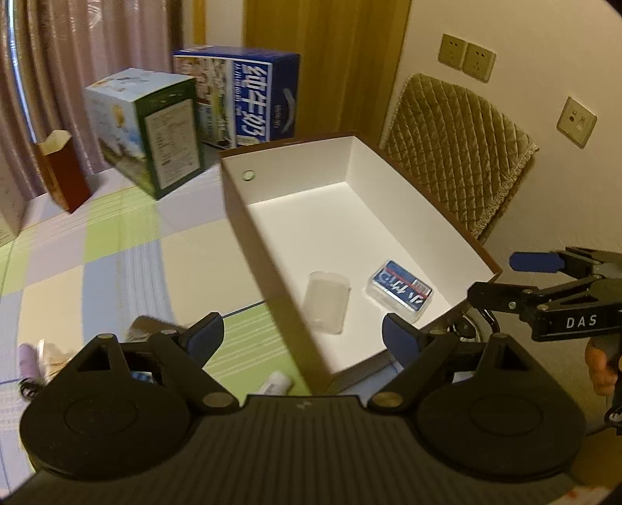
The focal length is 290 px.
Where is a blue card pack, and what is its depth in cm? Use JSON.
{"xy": [400, 289], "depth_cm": 35.6}
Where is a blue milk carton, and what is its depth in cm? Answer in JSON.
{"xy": [249, 101], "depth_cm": 47.1}
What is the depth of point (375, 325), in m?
0.357
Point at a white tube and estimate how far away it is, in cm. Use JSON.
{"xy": [276, 383], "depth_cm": 27.3}
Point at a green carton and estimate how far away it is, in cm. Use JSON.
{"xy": [156, 132], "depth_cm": 39.1}
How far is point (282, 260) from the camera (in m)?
0.409
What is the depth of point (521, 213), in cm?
58.4
